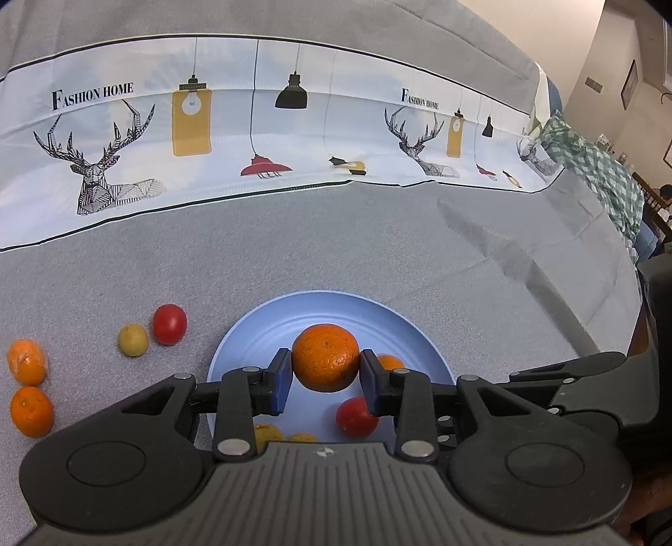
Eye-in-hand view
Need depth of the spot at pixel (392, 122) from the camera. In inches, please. Looks like 23.0 inches.
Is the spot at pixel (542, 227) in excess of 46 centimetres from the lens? yes
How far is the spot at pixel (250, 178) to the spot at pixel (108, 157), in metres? Looks like 0.224 metres.
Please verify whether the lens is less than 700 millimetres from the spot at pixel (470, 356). yes
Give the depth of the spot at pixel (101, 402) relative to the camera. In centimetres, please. Close to 17.9 centimetres.
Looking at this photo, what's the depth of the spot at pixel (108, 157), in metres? It's roughly 0.347 metres from the lens.
